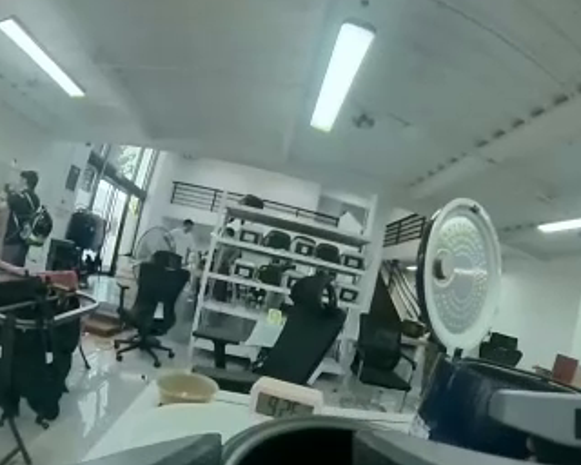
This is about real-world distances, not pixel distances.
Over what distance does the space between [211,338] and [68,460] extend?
3.358 ft

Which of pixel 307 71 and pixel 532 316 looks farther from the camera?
pixel 532 316

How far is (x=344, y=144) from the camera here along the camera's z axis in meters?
3.390

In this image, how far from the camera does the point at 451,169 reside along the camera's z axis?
10.210 ft

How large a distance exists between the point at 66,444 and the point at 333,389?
2.581m

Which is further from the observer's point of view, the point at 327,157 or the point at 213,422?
the point at 327,157

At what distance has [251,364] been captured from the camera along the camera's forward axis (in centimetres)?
243.6

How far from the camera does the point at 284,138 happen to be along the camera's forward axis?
343.2cm

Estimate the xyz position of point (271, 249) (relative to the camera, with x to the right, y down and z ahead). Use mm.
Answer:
(-226, 198, 3252)

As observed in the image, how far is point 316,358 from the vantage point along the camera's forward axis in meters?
0.942

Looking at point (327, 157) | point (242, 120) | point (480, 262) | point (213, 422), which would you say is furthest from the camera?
point (327, 157)

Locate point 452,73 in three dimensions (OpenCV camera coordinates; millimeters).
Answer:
(1228, -1295, 1917)

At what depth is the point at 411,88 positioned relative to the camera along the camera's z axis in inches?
87.60

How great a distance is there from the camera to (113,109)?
10.555 feet

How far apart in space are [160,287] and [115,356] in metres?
0.841

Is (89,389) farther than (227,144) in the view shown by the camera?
No

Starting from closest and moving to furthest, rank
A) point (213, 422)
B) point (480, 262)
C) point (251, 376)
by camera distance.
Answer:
point (213, 422) < point (480, 262) < point (251, 376)

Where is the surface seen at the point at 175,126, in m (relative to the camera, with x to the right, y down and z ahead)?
(-1.535, -1.496, 3.626)

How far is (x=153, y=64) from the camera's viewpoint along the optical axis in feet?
8.038

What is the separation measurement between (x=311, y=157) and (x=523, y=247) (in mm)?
4111

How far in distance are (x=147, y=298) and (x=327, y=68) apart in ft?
7.833

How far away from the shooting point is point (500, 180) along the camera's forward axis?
3002mm

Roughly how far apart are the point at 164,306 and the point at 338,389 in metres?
2.126
